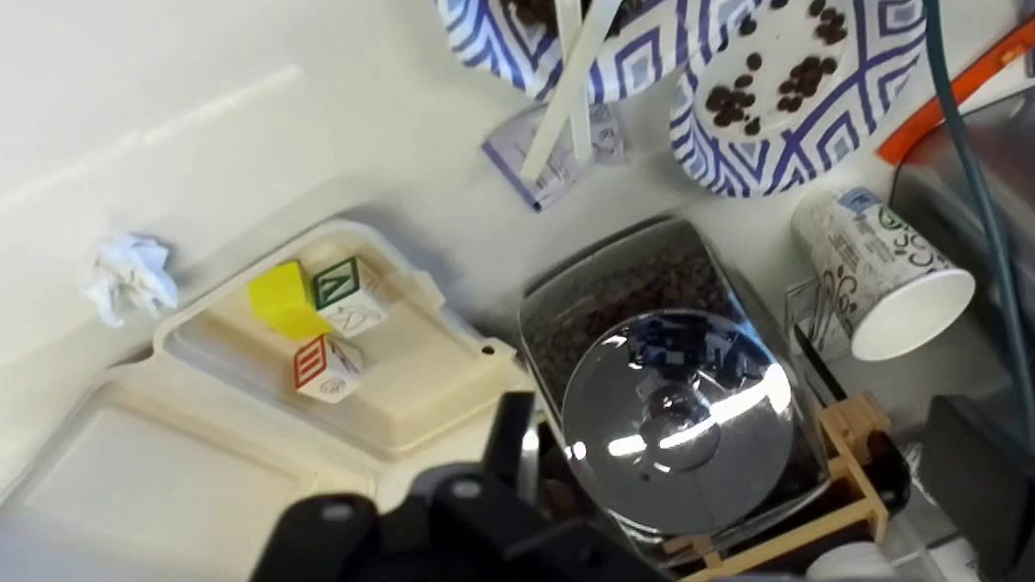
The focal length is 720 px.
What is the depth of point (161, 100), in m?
0.33
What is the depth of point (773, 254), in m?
0.56
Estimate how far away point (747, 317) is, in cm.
42.2
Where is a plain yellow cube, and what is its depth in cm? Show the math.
Location: (288, 300)
Edges: (258, 320), (312, 294)
Size in the image = √((312 - 258)² + (320 - 294)²) = 60 px
Actual size ≈ 3.5 cm
Distance = focal length · actual size / size in the image = 720 · 3.5 / 60 = 42.0 cm
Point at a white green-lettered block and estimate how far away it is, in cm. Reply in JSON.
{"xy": [350, 297], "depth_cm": 41.3}
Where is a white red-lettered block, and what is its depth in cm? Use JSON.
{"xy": [329, 368], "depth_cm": 45.4}
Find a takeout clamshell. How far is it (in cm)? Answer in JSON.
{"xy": [419, 373], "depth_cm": 53.3}
